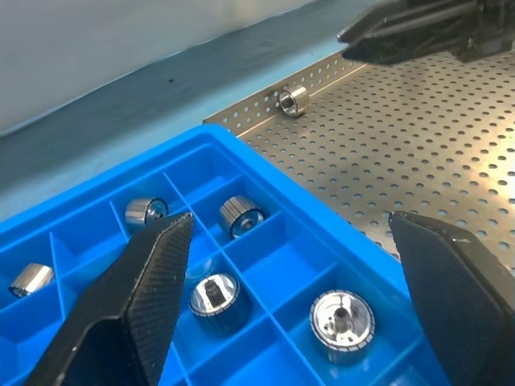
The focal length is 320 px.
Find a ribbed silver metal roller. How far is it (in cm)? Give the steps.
Position in the image: (240, 213)
Endpoints: (221, 226), (255, 203)
Span in the image = sqrt((255 - 221)**2 + (226 - 203)**2) = 41 px
True span ~ 3.1 cm
Distance = focal length * true span / span in the image = 320 * 3.1 / 41 = 24.2 cm
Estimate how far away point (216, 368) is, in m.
0.170
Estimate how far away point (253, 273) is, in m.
0.229
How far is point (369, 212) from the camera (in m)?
0.260
